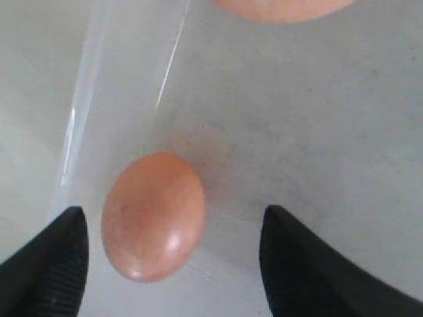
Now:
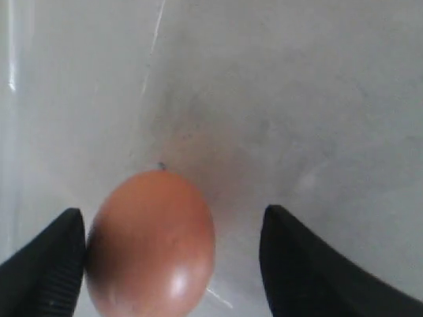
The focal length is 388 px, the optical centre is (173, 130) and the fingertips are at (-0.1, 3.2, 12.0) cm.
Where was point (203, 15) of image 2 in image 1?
[210, 40]
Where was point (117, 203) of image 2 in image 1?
[128, 177]
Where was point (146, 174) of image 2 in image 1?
[154, 155]
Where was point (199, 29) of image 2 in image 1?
[207, 51]
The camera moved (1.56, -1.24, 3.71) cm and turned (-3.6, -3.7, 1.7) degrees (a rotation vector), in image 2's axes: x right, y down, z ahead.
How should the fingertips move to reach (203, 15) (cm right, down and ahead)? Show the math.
Same point in image 1: (210, 40)
Lens distortion: small
With the camera's turn undone = (210, 40) rotated by (3.6, 3.7, -1.7) degrees = (233, 12)
Disparity in x = 233 - 203 = 30 px
Pixels from centre = 233 - 173 = 60 px
Depth = (focal length · move right - pixels from centre · move ahead) / disparity = (388 · 1.56 - 60 · 3.71) / 30 = (605.28 - 222.6) / 30 = 382.68 / 30 = 12.8 cm
Right of the camera = (x - centre x) · depth / focal length = (203 - 173) · 12.8 / 388 = 1.0 cm
Down from the camera = (y - centre y) · depth / focal length = (15 - 130) · 12.8 / 388 = -3.8 cm
Offset = (right, down, depth) - fingertips = (1.0, -3.8, 12.8) - (-0.1, 3.2, 12.0) = (1.1, -7.0, 0.8) cm
Between the fingers? no
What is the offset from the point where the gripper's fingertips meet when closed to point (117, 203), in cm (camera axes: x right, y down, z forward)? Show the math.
Same point in image 1: (128, 177)
Lens distortion: small
With the camera's turn undone = (128, 177) rotated by (3.6, 3.7, -1.7) degrees = (154, 153)
Disparity in y = 153 - 203 = -50 px
Pixels from centre = 153 - 130 = 23 px
Depth = (focal length · move down - pixels from centre · move ahead) / disparity = (388 · (-1.24) - 23 · 3.71) / (-50) = (-481.12 - 85.33) / (-50) = -566.45 / (-50) = 11.3 cm
Right of the camera = (x - centre x) · depth / focal length = (117 - 173) · 11.3 / 388 = -1.6 cm
Down from the camera = (y - centre y) · depth / focal length = (203 - 130) · 11.3 / 388 = 2.1 cm
Offset = (right, down, depth) - fingertips = (-1.6, 2.1, 11.3) - (-0.1, 3.2, 12.0) = (-1.5, -1.1, -0.7) cm
Between the fingers? maybe
